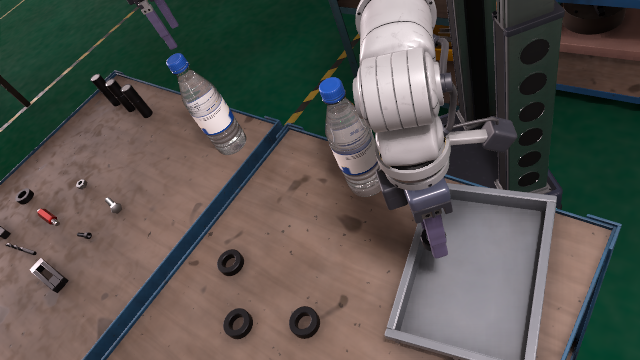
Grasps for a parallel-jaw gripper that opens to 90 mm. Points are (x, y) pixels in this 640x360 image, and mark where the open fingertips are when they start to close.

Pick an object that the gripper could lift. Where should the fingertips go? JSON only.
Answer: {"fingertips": [[216, 279], [246, 249]]}

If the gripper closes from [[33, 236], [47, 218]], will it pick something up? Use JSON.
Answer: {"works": false, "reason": "finger_hits_object"}

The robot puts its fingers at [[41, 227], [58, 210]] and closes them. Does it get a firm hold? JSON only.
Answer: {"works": true}

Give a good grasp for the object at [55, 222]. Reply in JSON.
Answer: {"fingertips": [[42, 227], [57, 211]]}

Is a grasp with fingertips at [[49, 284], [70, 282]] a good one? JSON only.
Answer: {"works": false, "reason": "finger_hits_object"}

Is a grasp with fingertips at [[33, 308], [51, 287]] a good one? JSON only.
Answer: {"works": false, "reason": "finger_hits_object"}

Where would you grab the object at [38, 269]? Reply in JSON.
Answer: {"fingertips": [[38, 286], [58, 263]]}

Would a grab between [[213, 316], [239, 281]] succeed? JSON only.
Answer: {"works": false, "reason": "misses"}

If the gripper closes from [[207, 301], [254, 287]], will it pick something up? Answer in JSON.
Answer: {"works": false, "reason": "misses"}

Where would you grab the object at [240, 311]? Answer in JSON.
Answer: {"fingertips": [[225, 343], [254, 307]]}

